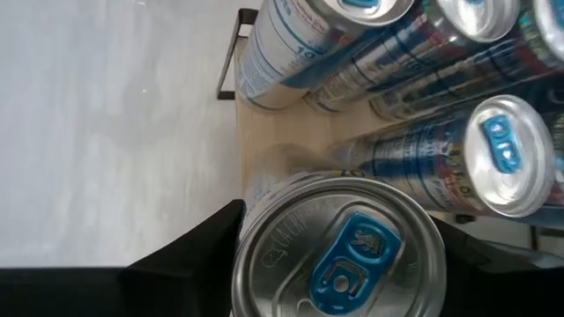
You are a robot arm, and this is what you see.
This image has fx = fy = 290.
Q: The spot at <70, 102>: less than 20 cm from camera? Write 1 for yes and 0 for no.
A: 0
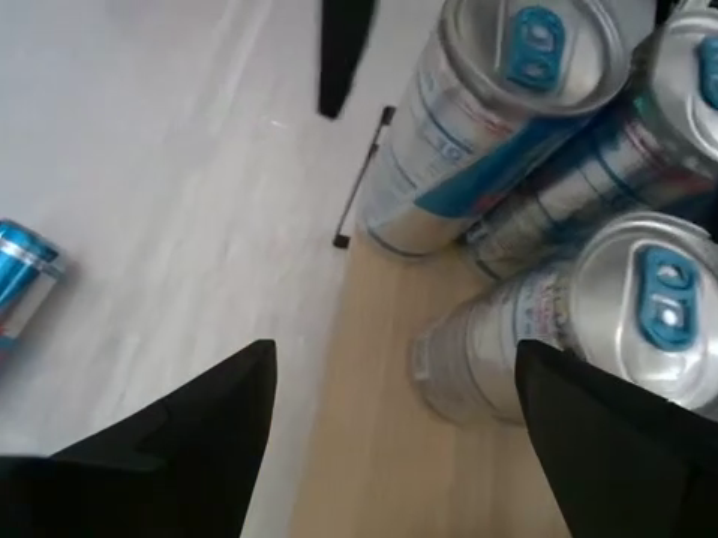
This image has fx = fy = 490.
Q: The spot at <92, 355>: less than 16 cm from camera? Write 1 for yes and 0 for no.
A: 0
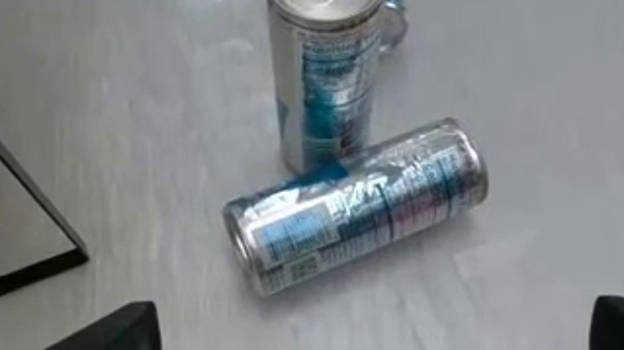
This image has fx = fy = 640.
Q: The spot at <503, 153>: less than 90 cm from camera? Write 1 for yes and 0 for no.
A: 1
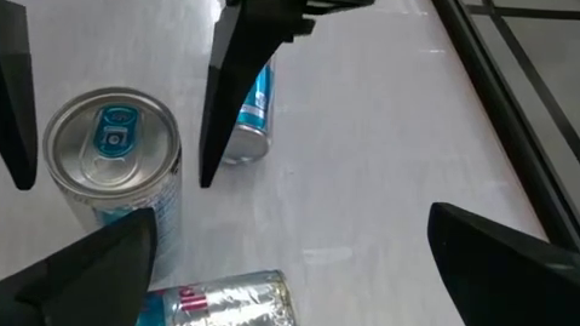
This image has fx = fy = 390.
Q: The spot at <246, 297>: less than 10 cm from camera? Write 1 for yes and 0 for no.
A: 0
